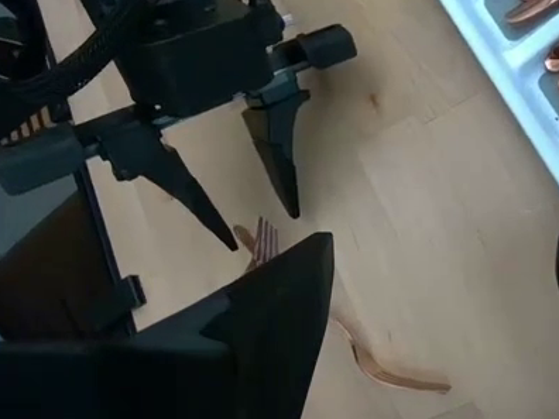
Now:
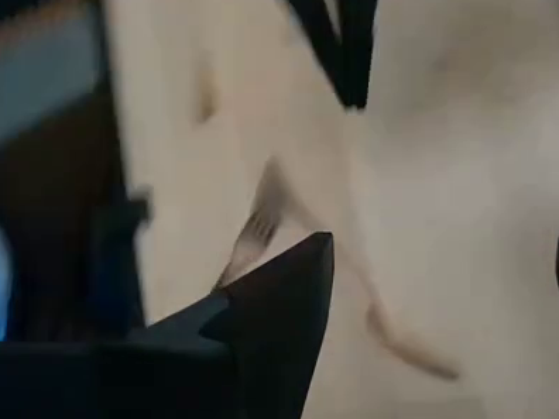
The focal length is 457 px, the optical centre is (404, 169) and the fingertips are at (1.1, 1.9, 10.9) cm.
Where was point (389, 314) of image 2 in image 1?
[375, 346]
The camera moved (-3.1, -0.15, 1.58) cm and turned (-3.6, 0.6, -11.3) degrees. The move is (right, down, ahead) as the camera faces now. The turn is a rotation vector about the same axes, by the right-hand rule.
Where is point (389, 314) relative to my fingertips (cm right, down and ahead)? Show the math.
Same point in image 1: (375, 346)
Lens distortion: small
With the camera's turn undone = (375, 346) rotated by (3.6, -0.6, 11.3) degrees = (340, 305)
Shift in x = 340 − 389 = -49 px
Pixels from centre = 340 − 404 = -64 px
Depth = (focal length × move right − pixels from centre × move ahead) / shift = (457 × (-3.1) − (-64) × 1.58) / (-49) = (-1416.7 − (-101.12)) / (-49) = -1315.58 / (-49) = 26.8 cm
Right of the camera = (x − centre x) × depth / focal length = (389 − 404) × 26.8 / 457 = -0.9 cm
Down from the camera = (y − centre y) × depth / focal length = (314 − 169) × 26.8 / 457 = 8.5 cm
Offset = (right, down, depth) − fingertips = (-0.9, 8.5, 26.8) − (1.1, 1.9, 10.9) = (-2.0, 6.6, 15.9) cm
Between the fingers? no
